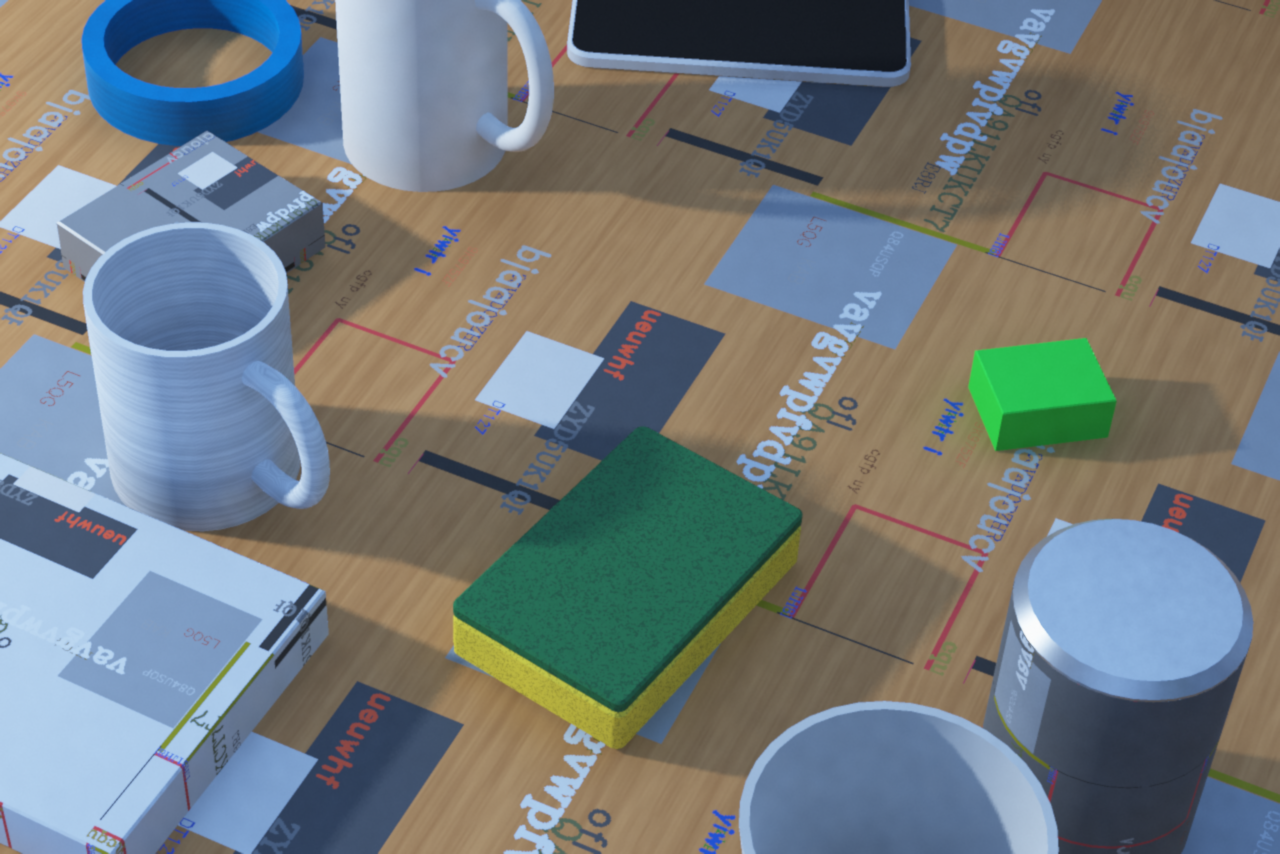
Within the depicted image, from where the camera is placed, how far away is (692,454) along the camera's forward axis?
933 millimetres

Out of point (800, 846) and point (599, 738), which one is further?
point (599, 738)

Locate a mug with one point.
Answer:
(436, 88)

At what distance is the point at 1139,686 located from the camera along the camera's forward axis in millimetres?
757

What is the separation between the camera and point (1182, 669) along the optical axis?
0.76 m

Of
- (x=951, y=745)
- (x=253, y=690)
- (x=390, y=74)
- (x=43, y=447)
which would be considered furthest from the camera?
(x=390, y=74)

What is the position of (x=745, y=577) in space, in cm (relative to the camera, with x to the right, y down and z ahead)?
(3.7, 5.3, 89.3)

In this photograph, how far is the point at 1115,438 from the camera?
98.6cm

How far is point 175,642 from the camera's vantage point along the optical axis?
0.86 metres

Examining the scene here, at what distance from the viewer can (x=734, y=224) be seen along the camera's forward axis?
1.07 meters

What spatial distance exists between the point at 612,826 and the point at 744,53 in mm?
424

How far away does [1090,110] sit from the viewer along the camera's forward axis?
1.13 m

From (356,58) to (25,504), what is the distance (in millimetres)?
246

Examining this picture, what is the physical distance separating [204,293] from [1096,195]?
1.285ft

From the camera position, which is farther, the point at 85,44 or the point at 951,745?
the point at 85,44

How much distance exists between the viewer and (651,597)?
0.88 meters

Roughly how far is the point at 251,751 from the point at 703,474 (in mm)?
192

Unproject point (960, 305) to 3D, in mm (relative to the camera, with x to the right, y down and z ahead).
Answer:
(131, -50, 1037)
